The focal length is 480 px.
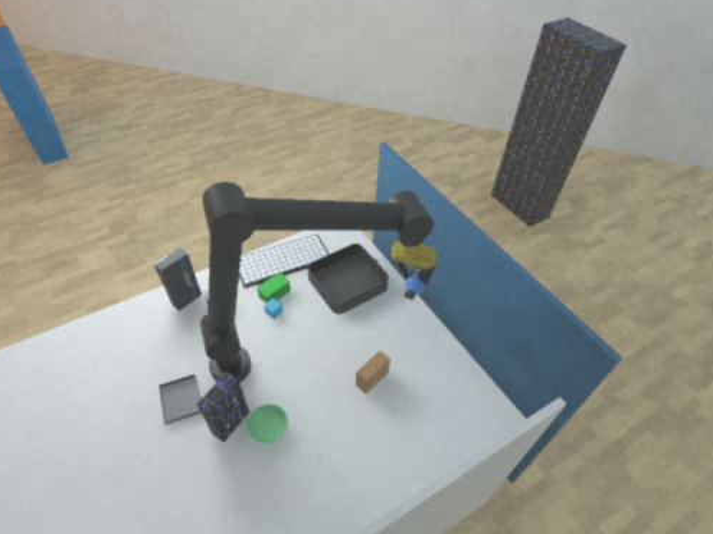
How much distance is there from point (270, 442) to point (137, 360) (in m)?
0.462

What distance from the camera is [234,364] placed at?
124.0 centimetres

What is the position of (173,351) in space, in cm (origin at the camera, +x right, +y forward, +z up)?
(-51.6, 133.0, -23.9)

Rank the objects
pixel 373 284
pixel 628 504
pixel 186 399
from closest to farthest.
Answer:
1. pixel 186 399
2. pixel 373 284
3. pixel 628 504

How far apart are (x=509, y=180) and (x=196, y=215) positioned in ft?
5.615

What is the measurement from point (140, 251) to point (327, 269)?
132.6 cm

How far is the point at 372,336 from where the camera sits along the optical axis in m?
1.384

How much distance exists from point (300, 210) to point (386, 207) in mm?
206

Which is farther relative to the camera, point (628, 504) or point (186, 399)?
point (628, 504)

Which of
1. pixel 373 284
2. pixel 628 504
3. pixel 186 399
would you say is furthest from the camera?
pixel 628 504

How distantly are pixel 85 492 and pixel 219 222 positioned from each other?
2.416 ft

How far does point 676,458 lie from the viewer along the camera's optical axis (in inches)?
69.93

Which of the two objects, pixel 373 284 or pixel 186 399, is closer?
pixel 186 399

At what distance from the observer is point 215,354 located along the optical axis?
1153 millimetres

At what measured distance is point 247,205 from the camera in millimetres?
908

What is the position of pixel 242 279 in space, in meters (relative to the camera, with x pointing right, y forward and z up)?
(-0.359, 1.494, -0.041)

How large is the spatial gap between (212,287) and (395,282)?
662 millimetres

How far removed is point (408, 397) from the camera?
1.256m

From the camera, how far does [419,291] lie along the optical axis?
4.224 feet

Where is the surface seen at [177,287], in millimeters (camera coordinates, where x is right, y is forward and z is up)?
(-515, 1367, -58)

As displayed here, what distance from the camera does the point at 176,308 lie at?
1423 mm

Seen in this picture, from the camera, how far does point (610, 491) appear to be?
168.9 centimetres
